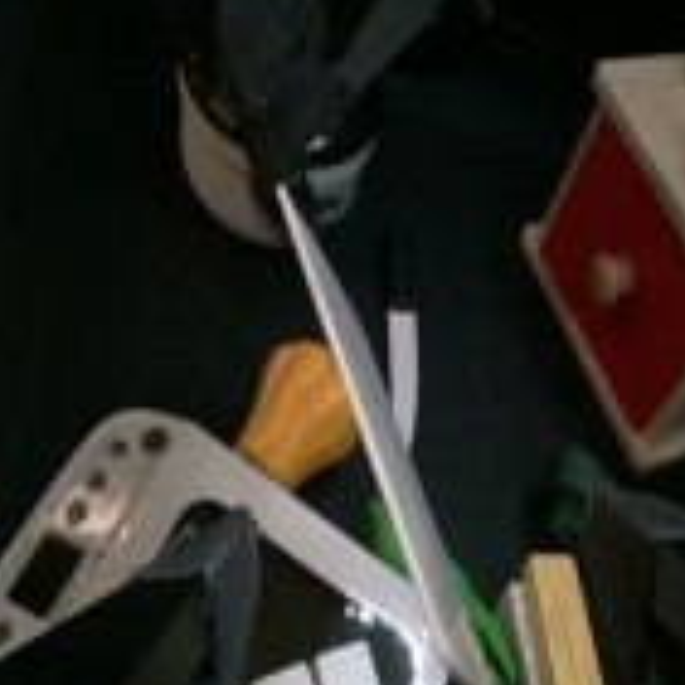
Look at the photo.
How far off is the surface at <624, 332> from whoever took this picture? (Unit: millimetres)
I'd estimate 449 millimetres.
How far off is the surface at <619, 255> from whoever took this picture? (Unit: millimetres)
I'd estimate 445 millimetres.
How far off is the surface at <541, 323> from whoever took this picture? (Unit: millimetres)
I'd estimate 491 millimetres.
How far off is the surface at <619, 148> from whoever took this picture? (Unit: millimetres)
I'd estimate 437 millimetres.
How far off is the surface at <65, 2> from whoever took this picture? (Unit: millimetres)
I'd estimate 533 millimetres.
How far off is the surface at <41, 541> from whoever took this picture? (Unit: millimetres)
I'd estimate 322 millimetres.
